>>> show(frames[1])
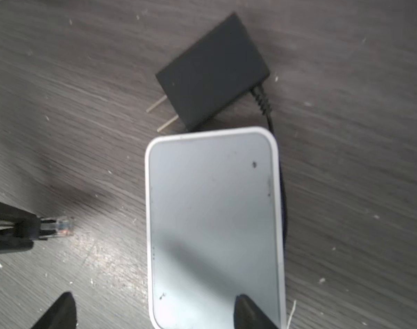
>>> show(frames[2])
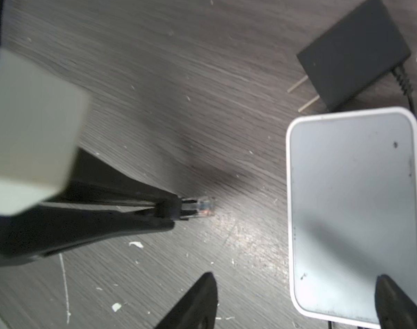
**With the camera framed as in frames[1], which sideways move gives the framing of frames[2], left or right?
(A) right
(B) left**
B

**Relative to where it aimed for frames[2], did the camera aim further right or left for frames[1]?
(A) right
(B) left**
A

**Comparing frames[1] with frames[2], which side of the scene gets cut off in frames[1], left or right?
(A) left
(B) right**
A

